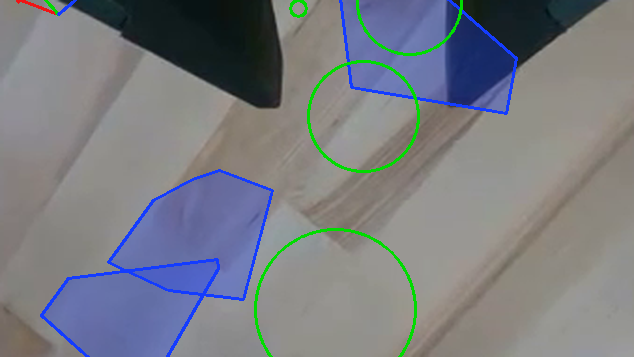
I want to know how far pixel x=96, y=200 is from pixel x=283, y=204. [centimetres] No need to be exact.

9 cm

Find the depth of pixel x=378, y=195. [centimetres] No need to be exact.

28 cm

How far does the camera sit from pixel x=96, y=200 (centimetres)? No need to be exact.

31 cm

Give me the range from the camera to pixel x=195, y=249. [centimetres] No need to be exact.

30 cm

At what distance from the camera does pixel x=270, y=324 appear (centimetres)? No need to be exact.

31 cm

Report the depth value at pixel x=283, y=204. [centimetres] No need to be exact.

29 cm

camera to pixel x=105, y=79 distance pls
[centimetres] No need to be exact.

29 cm

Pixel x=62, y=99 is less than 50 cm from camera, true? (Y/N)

Y

